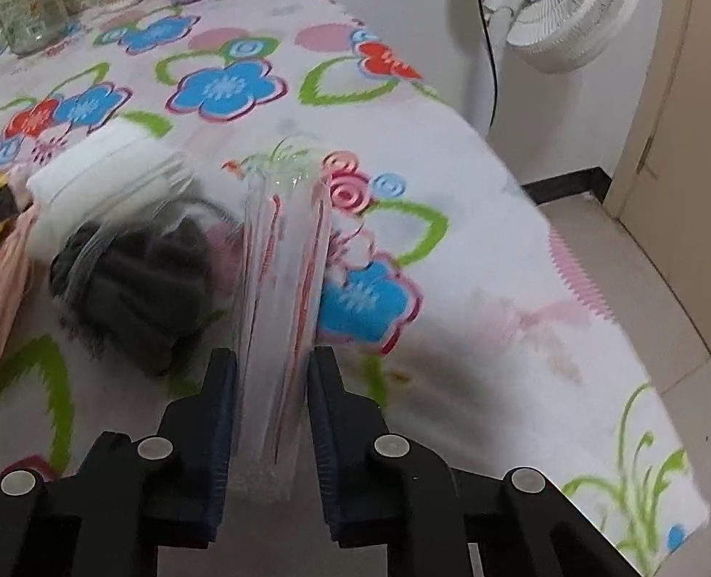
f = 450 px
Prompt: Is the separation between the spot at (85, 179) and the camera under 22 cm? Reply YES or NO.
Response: YES

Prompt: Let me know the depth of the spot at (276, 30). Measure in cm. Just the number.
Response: 32.3

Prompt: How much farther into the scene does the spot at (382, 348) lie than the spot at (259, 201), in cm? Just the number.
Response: 2.0

